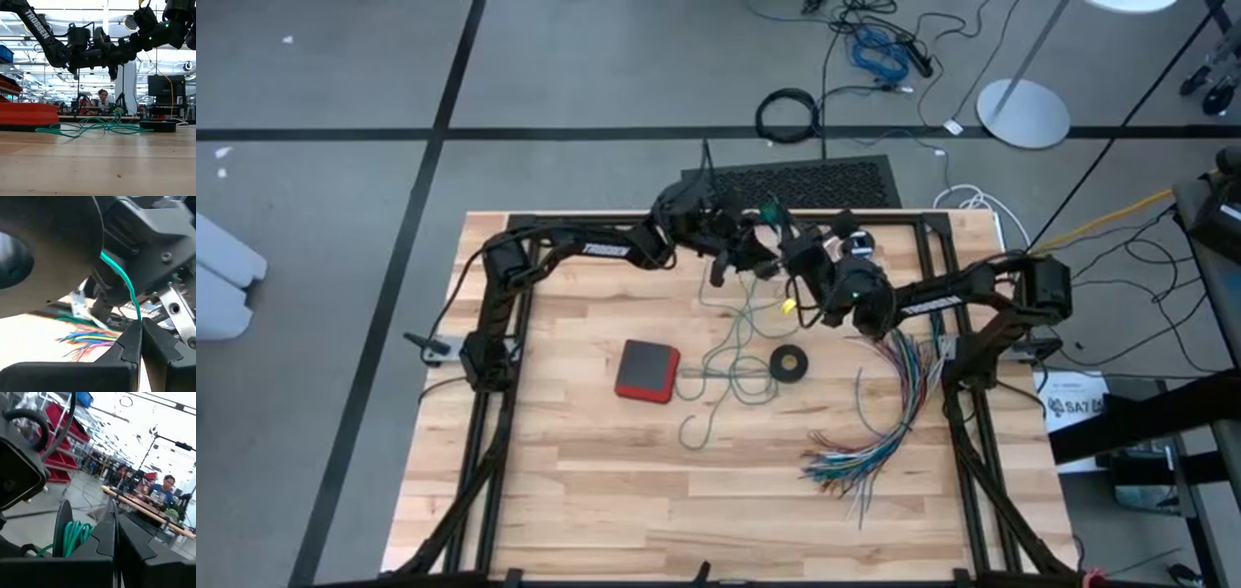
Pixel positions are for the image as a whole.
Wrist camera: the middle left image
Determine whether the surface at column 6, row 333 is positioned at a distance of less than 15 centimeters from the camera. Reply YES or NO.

NO.

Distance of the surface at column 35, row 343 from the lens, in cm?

35.9 centimeters.

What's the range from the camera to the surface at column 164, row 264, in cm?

9.7 centimeters.

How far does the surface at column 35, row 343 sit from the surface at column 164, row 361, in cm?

33.8 centimeters.

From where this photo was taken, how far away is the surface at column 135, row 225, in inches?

3.6 inches.

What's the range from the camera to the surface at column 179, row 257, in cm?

9.3 centimeters.

